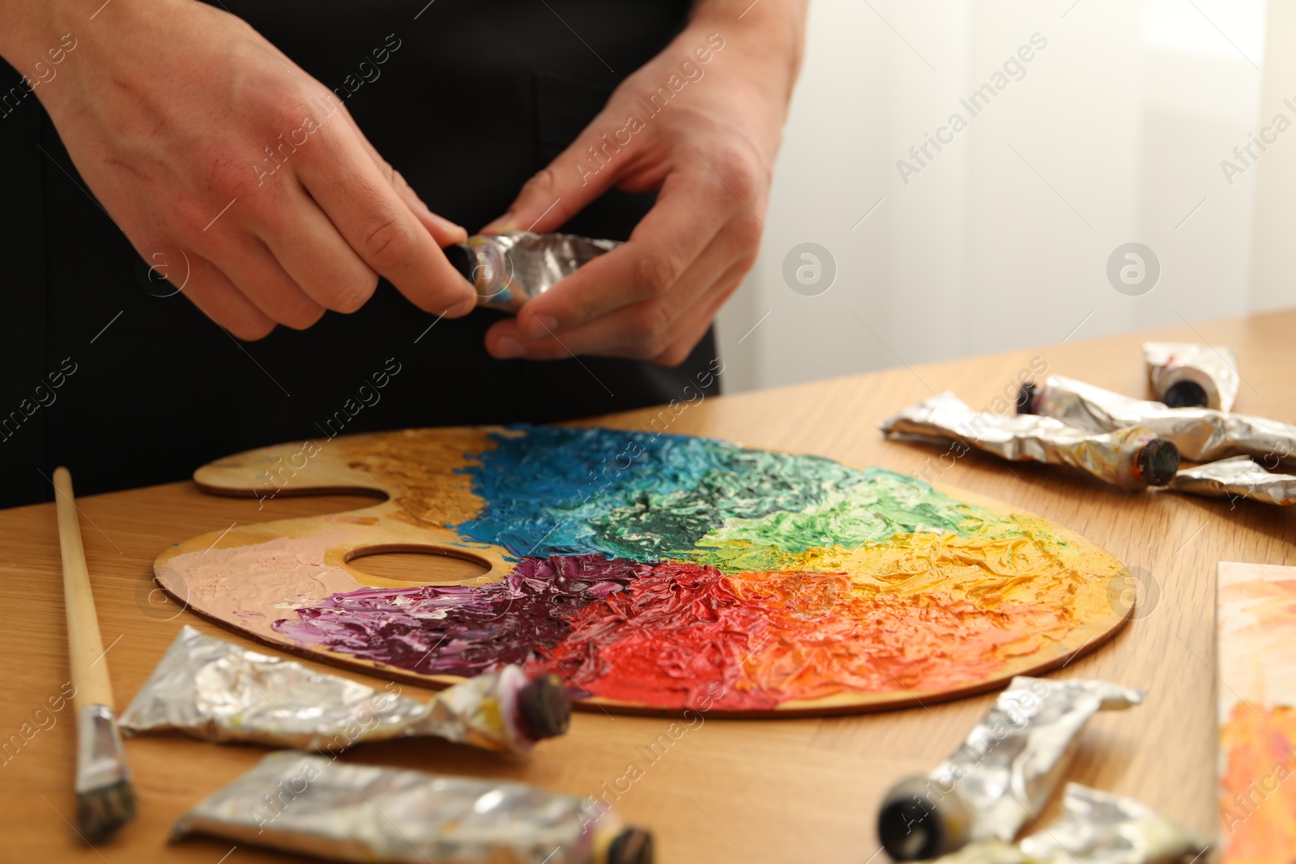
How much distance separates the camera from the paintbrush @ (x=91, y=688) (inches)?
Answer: About 22 inches from the camera.
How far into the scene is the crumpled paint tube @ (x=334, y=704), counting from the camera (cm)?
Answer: Depth: 55 centimetres.
